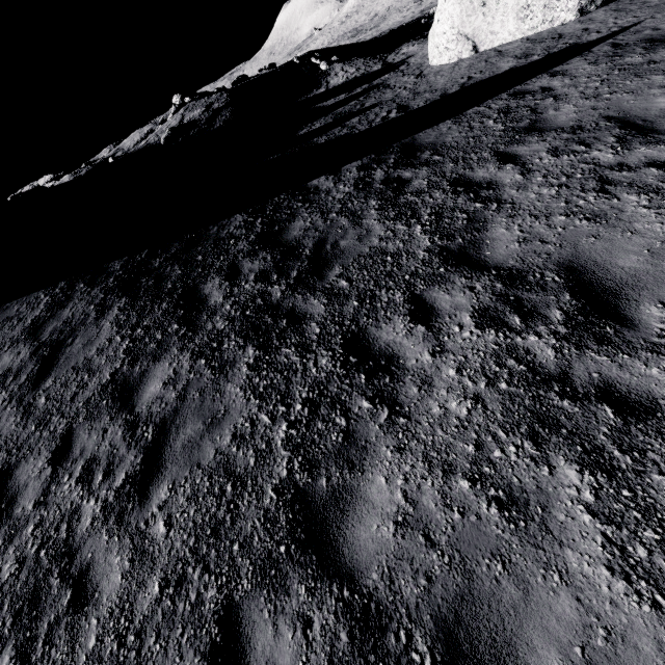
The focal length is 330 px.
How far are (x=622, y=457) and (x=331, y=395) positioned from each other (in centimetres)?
282

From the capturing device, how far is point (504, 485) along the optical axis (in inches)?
115

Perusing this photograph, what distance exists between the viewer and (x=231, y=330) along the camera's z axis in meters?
5.68

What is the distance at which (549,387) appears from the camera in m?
3.34

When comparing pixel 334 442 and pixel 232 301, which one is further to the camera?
pixel 232 301

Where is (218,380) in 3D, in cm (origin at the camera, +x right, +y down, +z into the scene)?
(-171, 73, 499)

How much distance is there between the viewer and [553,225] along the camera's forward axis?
4781 millimetres

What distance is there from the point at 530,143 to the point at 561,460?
6216 mm

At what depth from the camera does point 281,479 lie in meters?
3.68

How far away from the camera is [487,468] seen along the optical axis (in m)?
3.07

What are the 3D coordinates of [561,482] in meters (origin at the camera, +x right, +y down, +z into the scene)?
(1.93, 1.26, 2.80)

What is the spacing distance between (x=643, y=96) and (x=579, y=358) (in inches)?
246

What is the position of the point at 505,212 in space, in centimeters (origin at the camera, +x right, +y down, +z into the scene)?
(279, -193, 536)

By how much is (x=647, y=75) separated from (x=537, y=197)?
14.2 feet

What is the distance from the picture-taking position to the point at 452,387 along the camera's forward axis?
3719 mm

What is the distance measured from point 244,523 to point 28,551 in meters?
3.12

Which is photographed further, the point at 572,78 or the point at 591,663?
the point at 572,78

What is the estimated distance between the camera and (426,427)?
3523 millimetres

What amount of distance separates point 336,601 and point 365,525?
2.04 ft

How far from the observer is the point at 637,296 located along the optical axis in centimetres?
363

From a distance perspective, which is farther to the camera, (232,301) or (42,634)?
(232,301)

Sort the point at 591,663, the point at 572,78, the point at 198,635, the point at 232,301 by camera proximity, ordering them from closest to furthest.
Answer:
1. the point at 591,663
2. the point at 198,635
3. the point at 232,301
4. the point at 572,78

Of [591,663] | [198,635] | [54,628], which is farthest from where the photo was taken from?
[54,628]
